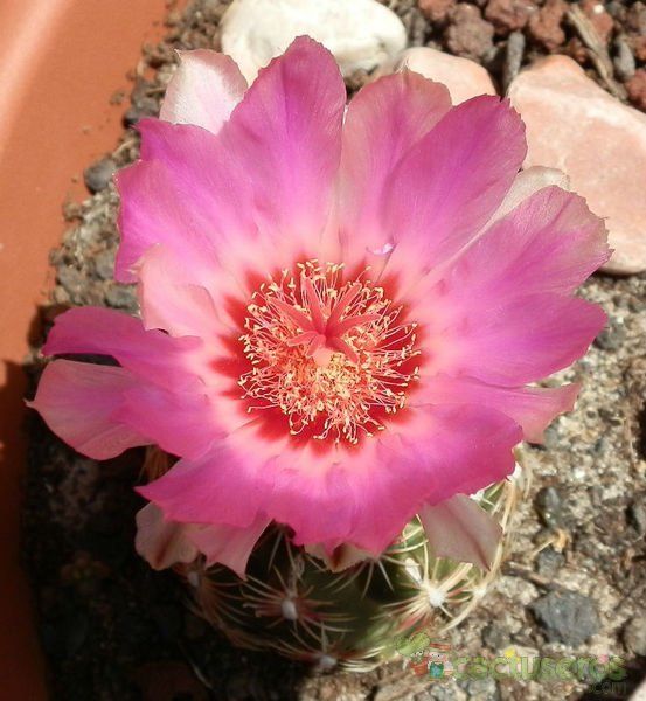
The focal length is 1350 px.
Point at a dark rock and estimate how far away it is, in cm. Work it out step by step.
Pixel: (567, 617)
Opposite edges: (530, 604), (598, 629)
Apparent size = sqrt((598 - 530)**2 + (629 - 604)**2) = 72 px
Physical size ~ 1.1 cm
Distance = focal length * physical size / apparent size = 1350 * 1.1 / 72 = 20.6 cm
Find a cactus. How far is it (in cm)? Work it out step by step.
Pixel: (345, 596)
Opposite edges: (194, 603), (492, 578)
Apparent size = sqrt((492 - 194)**2 + (603 - 578)**2) = 299 px
Physical size ~ 4.0 cm
Distance = focal length * physical size / apparent size = 1350 * 4.0 / 299 = 18.1 cm
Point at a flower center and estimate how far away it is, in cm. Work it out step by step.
Pixel: (326, 352)
Opposite edges: (261, 286), (391, 413)
Apparent size = sqrt((391 - 261)**2 + (413 - 286)**2) = 182 px
Physical size ~ 2.4 cm
Distance = focal length * physical size / apparent size = 1350 * 2.4 / 182 = 17.8 cm
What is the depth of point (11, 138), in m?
0.22
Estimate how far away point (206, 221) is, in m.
0.17
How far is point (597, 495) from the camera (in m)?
0.22
